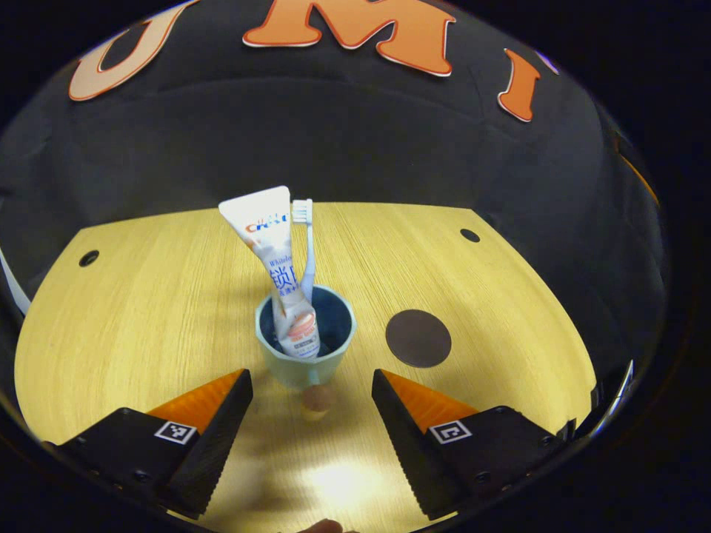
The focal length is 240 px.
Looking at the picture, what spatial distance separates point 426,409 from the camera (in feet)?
0.311

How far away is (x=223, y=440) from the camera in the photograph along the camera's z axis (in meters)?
0.066

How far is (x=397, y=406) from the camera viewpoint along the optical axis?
3.93 inches

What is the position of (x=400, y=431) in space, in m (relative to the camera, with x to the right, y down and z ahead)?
(0.026, 0.088, 0.086)

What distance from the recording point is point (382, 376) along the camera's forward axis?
0.134 meters

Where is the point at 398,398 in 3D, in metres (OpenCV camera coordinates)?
(0.027, 0.078, 0.107)

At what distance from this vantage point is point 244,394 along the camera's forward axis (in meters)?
0.111

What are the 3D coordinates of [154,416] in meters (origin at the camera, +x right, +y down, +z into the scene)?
(-0.080, 0.074, 0.052)

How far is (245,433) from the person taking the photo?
0.148m

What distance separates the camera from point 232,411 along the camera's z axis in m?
0.088

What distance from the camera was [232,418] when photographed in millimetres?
84

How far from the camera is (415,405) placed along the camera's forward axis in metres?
0.099
